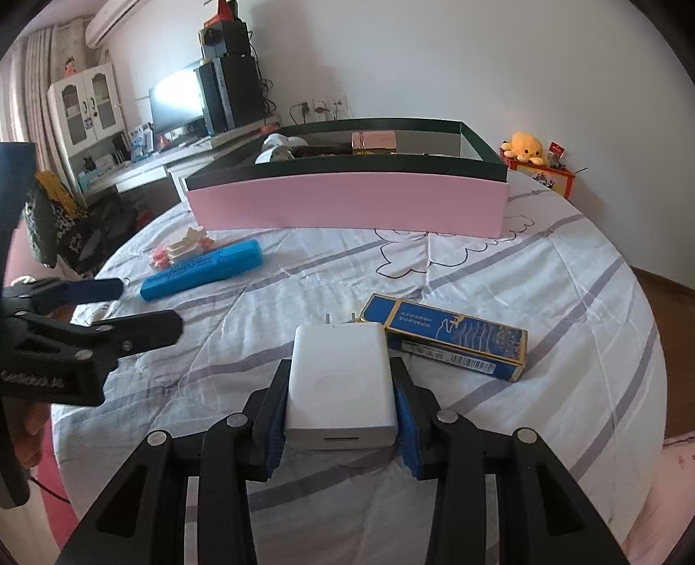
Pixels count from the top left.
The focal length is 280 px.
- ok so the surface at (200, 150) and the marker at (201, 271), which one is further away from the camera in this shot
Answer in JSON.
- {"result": "surface at (200, 150)"}
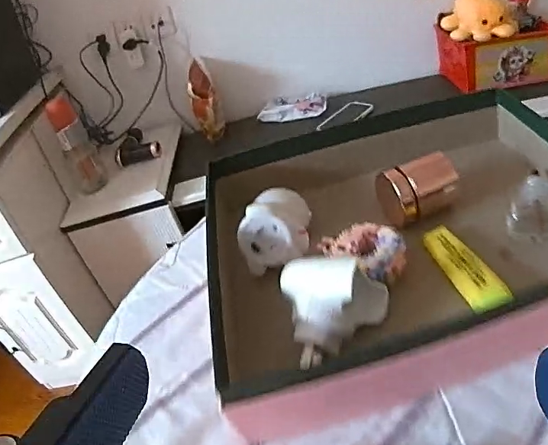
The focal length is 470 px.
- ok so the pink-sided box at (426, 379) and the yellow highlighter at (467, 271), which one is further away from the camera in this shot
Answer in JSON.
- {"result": "yellow highlighter"}
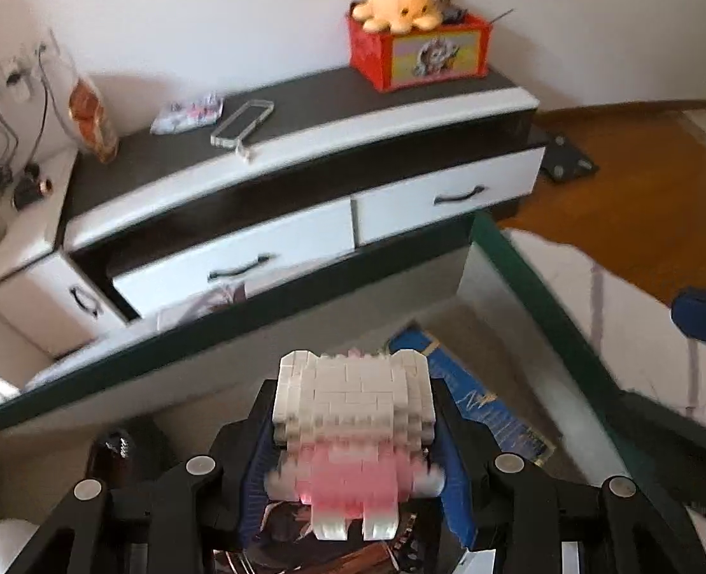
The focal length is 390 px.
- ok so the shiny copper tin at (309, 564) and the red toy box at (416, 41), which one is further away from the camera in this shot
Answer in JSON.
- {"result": "red toy box"}
